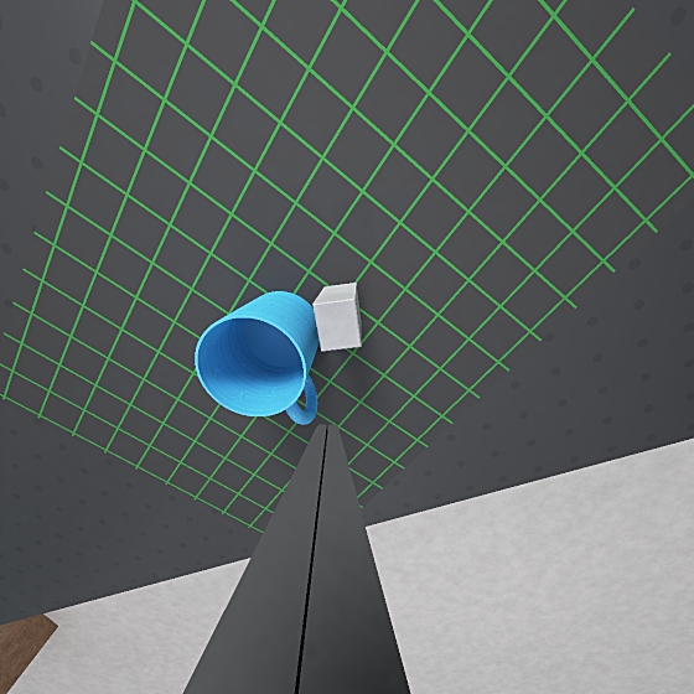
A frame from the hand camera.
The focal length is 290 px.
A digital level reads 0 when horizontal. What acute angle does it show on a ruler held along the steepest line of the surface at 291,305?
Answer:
89 degrees
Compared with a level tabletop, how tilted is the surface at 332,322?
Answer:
0 degrees
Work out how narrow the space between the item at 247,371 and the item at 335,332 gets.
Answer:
0.9 cm
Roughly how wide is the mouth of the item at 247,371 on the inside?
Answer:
7.0 cm
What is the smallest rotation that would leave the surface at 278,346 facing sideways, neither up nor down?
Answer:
90 degrees
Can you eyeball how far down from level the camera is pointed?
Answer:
69 degrees
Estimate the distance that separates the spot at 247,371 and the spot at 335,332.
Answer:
9.7 cm
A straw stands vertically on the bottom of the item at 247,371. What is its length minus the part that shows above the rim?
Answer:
7.7 cm
